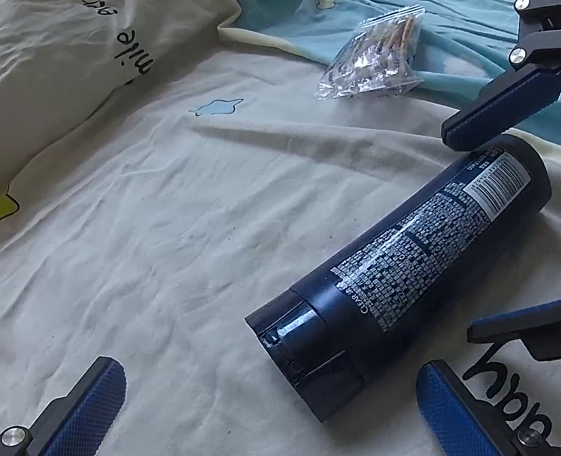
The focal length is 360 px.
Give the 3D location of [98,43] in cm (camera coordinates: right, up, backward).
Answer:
(-14.5, 15.6, -23.5)

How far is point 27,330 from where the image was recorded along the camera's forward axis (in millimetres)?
157

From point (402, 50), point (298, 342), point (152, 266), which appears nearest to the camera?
point (298, 342)

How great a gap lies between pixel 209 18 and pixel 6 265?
264 millimetres

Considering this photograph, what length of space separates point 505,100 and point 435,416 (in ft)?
0.35

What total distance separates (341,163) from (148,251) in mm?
103

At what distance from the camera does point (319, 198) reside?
16.1 centimetres

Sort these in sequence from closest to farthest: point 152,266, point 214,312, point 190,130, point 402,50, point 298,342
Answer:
point 298,342
point 214,312
point 152,266
point 402,50
point 190,130

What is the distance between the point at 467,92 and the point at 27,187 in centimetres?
31.3

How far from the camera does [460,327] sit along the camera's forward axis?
11.2 cm

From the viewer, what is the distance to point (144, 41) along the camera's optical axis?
0.843ft

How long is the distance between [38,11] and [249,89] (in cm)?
22.1

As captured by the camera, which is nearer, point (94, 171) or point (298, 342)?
point (298, 342)

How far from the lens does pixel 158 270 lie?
15.8cm

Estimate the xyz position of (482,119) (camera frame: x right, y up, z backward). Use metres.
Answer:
(0.075, 0.042, -0.113)

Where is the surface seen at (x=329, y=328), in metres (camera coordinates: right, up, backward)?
(0.014, -0.028, -0.096)

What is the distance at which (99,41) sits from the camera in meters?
0.23

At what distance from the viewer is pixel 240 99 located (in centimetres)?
22.7

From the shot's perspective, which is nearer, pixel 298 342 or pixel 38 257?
pixel 298 342

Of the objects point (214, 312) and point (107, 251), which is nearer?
point (214, 312)

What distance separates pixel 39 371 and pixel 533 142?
0.895 feet

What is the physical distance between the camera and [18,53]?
0.672 ft

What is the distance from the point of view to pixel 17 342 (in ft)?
0.51
